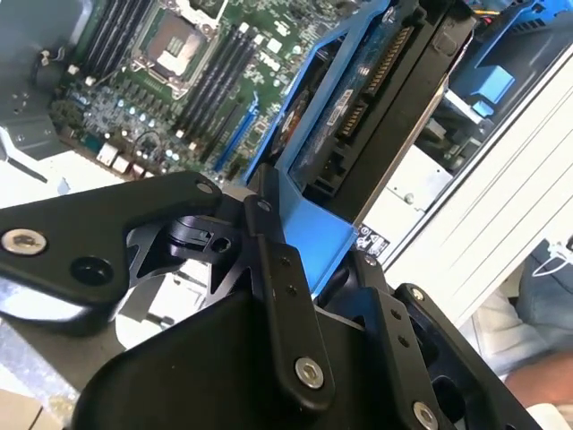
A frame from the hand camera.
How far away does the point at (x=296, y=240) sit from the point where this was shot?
around 4.9in
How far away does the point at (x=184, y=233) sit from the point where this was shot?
around 4.1in
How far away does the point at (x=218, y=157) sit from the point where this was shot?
around 18.1in
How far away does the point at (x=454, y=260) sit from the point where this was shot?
around 22.1in
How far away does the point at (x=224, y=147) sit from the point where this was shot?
around 18.0in
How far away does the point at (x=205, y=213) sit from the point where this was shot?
around 4.2in
